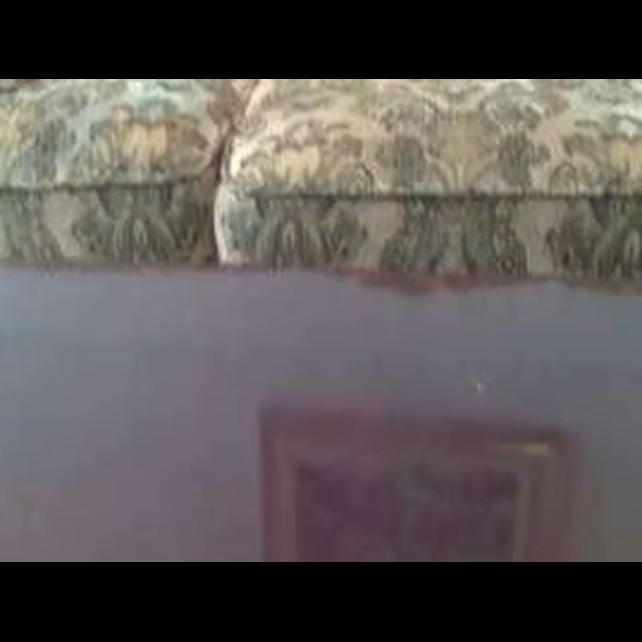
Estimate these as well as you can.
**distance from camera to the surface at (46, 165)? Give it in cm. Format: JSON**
{"estimate_cm": 94.0}

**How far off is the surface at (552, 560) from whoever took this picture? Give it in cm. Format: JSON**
{"estimate_cm": 35.8}

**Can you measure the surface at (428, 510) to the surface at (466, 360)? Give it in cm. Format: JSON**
{"estimate_cm": 12.4}

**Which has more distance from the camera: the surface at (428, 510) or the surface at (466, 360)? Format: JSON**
{"estimate": "surface at (466, 360)"}

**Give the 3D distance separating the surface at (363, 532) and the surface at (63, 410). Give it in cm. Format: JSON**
{"estimate_cm": 18.8}

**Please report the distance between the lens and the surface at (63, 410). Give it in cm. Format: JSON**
{"estimate_cm": 43.9}

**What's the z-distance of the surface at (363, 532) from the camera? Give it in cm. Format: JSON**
{"estimate_cm": 36.8}

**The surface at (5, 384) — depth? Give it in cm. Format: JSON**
{"estimate_cm": 45.8}

